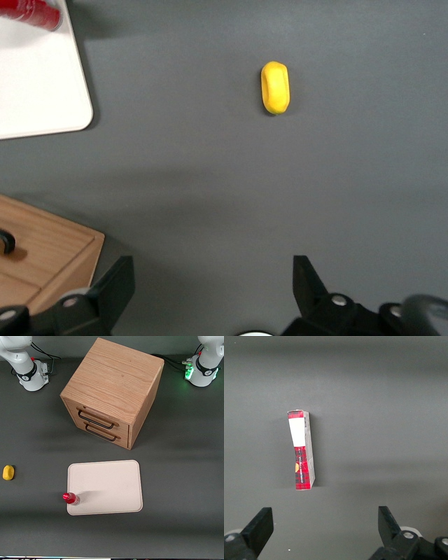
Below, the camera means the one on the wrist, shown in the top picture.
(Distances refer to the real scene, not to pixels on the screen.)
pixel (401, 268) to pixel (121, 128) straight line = 624 mm.
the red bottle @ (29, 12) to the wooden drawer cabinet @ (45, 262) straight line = 379 mm.
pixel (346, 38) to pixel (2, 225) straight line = 664 mm.
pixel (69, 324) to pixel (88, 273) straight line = 537 mm.
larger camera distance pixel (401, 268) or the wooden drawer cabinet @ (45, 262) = Pixel (401, 268).
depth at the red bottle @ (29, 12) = 376 mm.
